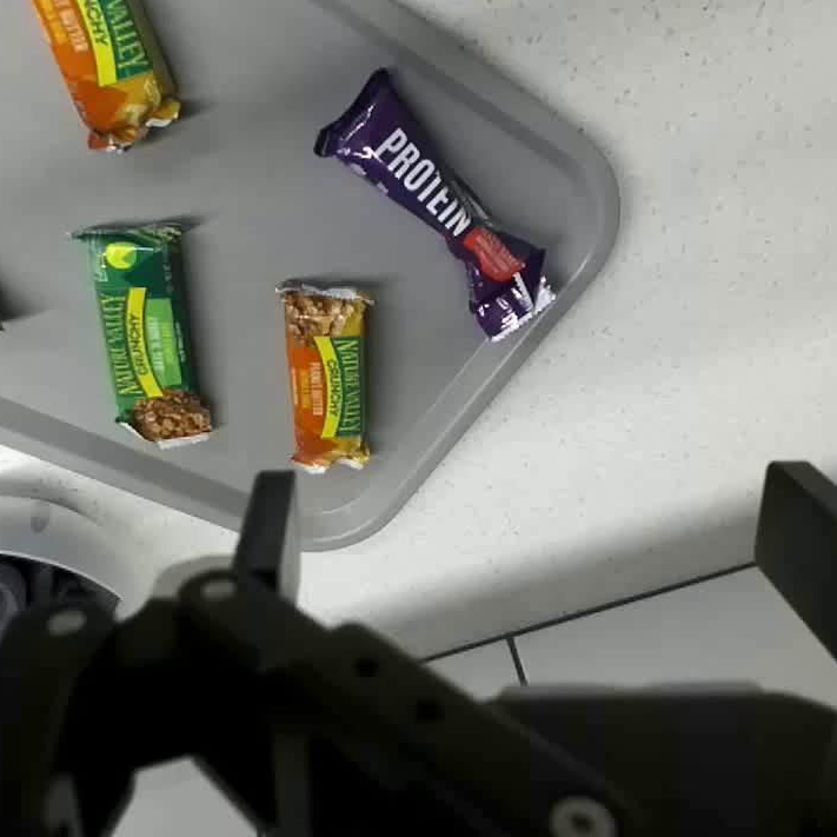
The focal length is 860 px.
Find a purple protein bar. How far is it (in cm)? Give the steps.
Position in the image: (378, 140)
Opposite edges: (348, 109), (539, 311)
Apparent span = √((539 - 348)² + (311 - 109)²) = 278 px
Physical span ≈ 14.0 cm
Distance = focal length × physical span / apparent span = 860 × 14.0 / 278 = 43.3 cm
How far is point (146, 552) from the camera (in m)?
0.562
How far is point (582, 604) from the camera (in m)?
0.643
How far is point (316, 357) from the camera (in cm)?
45.9
